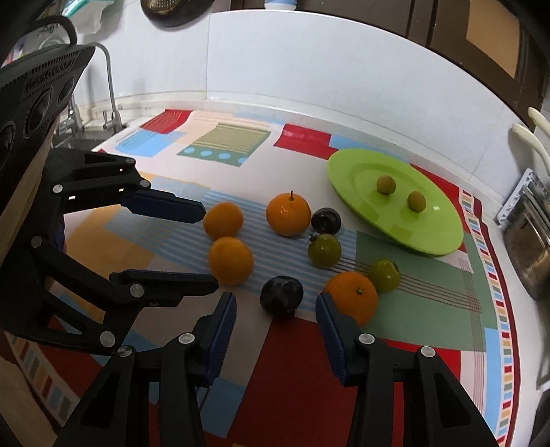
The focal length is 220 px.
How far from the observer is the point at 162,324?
12.7 centimetres

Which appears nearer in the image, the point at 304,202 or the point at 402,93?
the point at 304,202

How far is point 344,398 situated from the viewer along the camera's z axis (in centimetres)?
10.3

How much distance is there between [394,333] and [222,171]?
0.848 feet

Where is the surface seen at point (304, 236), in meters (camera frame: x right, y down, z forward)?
(0.028, 0.012, 0.202)

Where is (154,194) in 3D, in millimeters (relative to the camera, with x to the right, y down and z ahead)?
(-78, -20, 125)

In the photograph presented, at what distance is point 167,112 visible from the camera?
0.404 m

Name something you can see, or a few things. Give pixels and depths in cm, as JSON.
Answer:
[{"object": "orange", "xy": [354, 296], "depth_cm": 12.7}, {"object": "green plate", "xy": [346, 176], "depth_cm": 27.1}]

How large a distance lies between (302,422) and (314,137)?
1.258ft

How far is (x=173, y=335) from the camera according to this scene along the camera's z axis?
0.122 metres

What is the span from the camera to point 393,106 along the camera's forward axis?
0.303m

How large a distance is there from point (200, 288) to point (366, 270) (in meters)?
0.143

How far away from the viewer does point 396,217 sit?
0.236 meters

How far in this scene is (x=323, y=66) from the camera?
0.298m

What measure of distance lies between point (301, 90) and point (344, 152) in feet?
0.486

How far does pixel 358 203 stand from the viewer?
22.7cm

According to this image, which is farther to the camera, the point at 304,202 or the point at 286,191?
the point at 286,191

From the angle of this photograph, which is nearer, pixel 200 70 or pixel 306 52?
pixel 306 52
